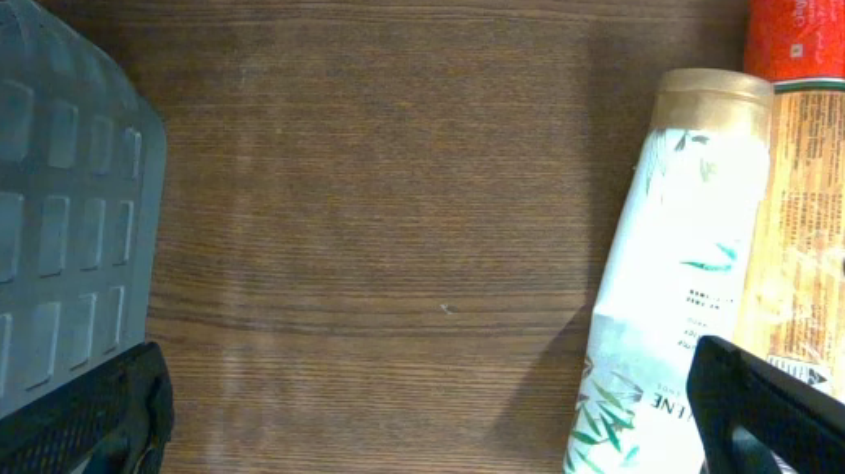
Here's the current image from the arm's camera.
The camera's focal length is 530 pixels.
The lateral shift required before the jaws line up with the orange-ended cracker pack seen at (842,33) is 18.0 centimetres right.
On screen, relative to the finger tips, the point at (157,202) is higher.
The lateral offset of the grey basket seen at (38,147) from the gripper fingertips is 12.7 centimetres left.
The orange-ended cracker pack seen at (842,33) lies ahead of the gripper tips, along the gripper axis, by 16.4 centimetres.
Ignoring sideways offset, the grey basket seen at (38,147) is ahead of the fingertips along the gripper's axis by 8.6 centimetres.
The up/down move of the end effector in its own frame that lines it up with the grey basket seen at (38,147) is 0.8 centimetres up.
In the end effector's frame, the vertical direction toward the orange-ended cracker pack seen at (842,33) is up.
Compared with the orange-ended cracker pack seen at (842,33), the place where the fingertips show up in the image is lower.
